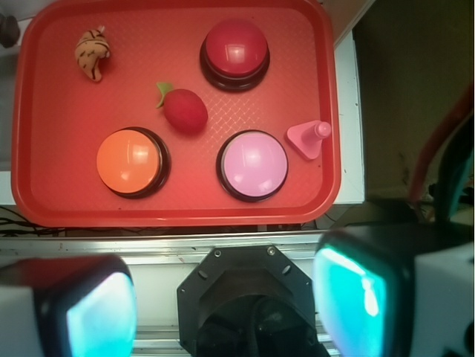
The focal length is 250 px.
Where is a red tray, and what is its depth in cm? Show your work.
Pixel: (59, 200)
Endpoints: (14, 113), (338, 113)
Size in the image = 338 - 14 = 324 px
Physical size ~ 40.9 cm
Depth = focal length * physical size / size in the image = 250 * 40.9 / 324 = 31.6 cm
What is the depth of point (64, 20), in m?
0.310
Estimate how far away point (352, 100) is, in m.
0.316
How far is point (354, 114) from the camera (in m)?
0.315
